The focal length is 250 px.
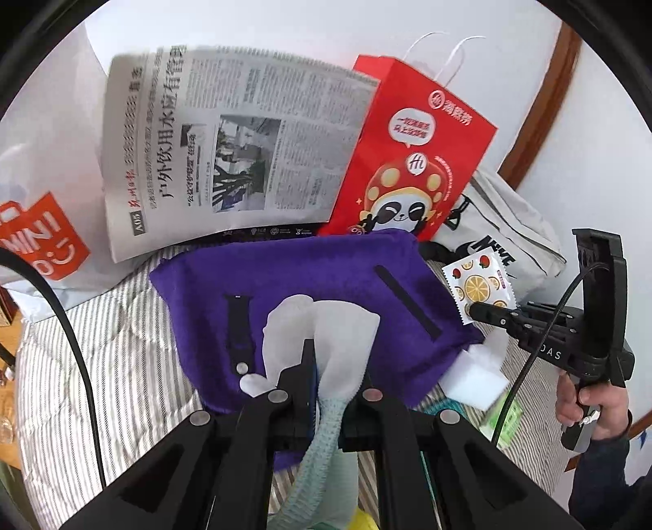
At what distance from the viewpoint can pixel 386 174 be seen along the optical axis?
30.1cm

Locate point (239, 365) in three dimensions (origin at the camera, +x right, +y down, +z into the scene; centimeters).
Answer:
(-7.4, 7.4, 20.8)

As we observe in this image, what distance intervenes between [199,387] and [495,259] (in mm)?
274

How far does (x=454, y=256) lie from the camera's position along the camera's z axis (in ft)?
1.39

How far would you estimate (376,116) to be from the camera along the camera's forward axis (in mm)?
234

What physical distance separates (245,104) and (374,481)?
0.37 m

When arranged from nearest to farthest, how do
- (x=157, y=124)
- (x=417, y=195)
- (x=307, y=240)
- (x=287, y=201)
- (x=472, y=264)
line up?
(x=157, y=124) < (x=472, y=264) < (x=287, y=201) < (x=307, y=240) < (x=417, y=195)

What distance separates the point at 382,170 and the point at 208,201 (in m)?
0.21

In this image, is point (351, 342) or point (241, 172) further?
point (241, 172)

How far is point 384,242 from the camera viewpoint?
0.36 metres

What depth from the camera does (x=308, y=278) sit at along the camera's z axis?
0.31 meters

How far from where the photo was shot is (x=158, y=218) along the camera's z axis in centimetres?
18.1

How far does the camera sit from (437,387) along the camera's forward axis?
10.31 inches

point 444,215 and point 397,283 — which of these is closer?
point 397,283

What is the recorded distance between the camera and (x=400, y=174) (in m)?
0.31

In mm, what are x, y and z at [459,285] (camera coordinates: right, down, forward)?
(138, 2, 225)

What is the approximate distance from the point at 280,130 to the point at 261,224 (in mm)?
112
